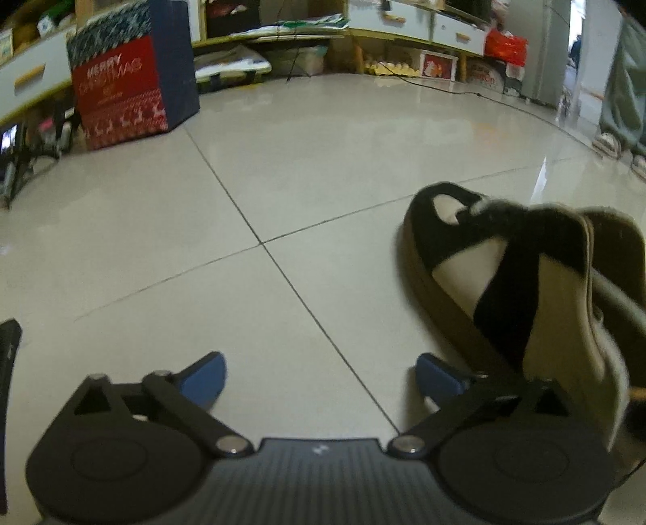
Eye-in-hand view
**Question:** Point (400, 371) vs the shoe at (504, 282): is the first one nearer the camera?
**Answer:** no

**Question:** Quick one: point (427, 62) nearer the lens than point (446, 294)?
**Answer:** no

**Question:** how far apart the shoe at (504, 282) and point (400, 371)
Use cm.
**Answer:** approx. 7 centimeters

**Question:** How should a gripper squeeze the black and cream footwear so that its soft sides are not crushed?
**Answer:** Gently, with light pressure

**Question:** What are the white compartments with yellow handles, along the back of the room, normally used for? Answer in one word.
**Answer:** Storage

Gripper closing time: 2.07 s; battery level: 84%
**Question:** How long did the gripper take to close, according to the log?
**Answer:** 2.07 s

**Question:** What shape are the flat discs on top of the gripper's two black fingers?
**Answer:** The discs are round.

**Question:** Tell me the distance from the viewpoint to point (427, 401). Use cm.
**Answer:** approx. 14 centimeters

